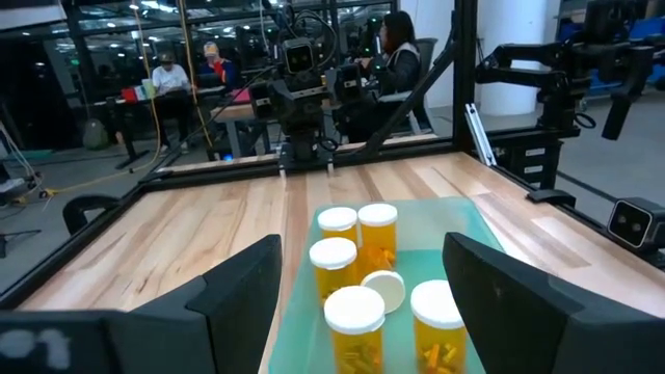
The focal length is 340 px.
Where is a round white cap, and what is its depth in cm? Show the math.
Position in the image: (377, 214)
Edge pixels: (357, 215), (397, 215)
Span in pixels = 397 - 357 = 40 px
Physical span: about 4.5 cm
Depth = focal length * physical span / span in pixels = 340 * 4.5 / 40 = 38.2 cm
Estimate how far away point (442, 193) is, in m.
0.592
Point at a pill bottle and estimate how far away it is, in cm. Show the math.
Position in the image: (354, 308)
Edge pixels: (330, 329), (381, 329)
Span in pixels = 381 - 330 = 51 px
Physical span: about 3.7 cm
Depth = focal length * physical span / span in pixels = 340 * 3.7 / 51 = 24.7 cm
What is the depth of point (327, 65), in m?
0.593
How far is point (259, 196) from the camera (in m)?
0.659
